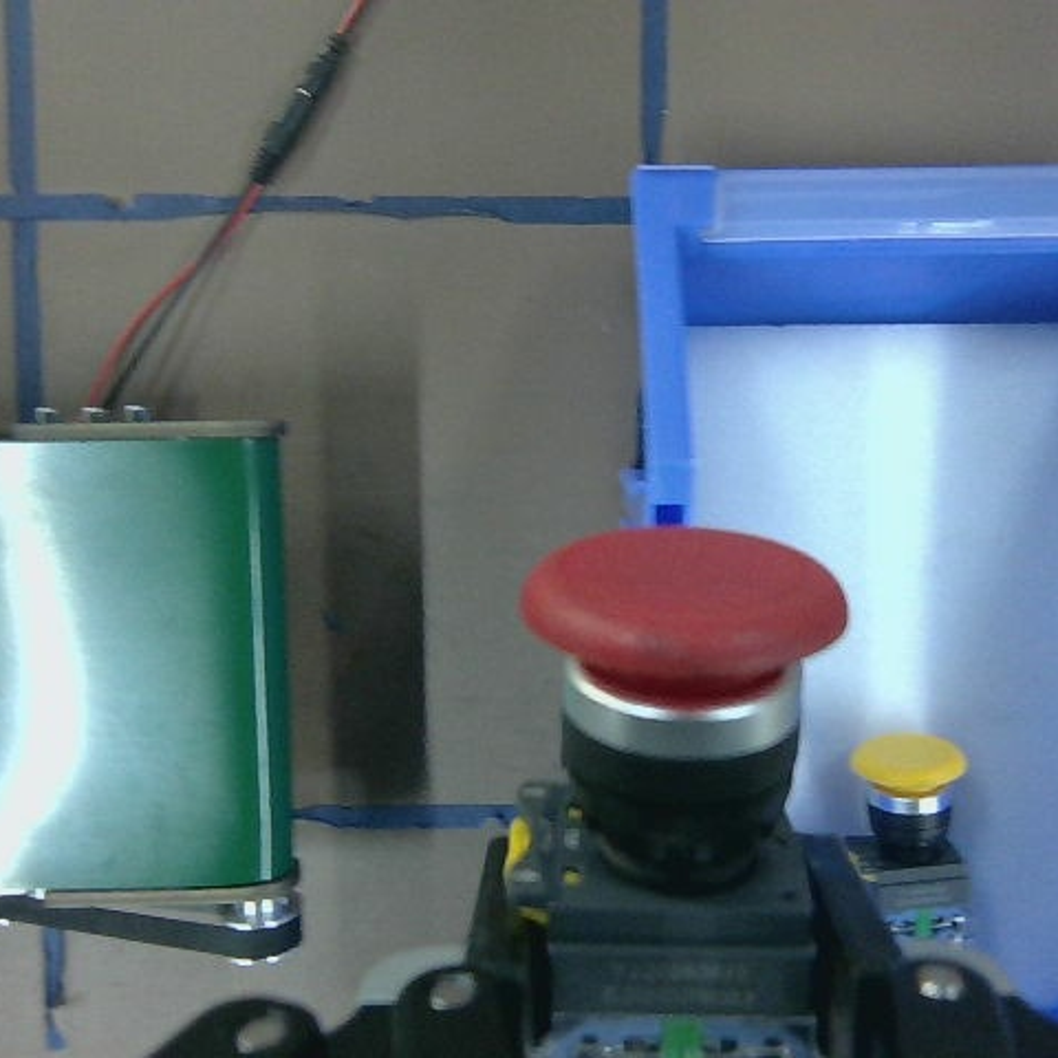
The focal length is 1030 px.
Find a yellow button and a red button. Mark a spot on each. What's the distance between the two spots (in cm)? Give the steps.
Yellow button: pixel (909, 765), depth ≈ 35.3 cm
Red button: pixel (684, 618), depth ≈ 12.4 cm
Difference in the image plane ≈ 12.2 cm
Depth difference = 35.3 − 12.4 = 22.9 cm
Distance = √(difference in the image plane² + depth difference²) = √(12.2² + 22.9²) = 25.9 cm
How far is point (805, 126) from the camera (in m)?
0.385
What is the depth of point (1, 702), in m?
0.338
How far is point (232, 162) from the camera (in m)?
0.386
